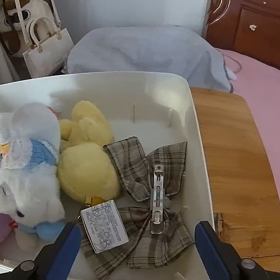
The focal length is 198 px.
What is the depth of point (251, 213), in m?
0.216
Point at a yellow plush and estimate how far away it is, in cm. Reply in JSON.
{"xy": [87, 171], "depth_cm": 18.3}
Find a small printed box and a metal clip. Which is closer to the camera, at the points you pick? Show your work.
Small printed box: at (103, 225), depth ≈ 16.4 cm
Metal clip: at (158, 196), depth ≈ 20.1 cm
Depths: 16.4 < 20.1
Closer to the camera: small printed box
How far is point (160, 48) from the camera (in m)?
0.566
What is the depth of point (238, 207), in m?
0.223
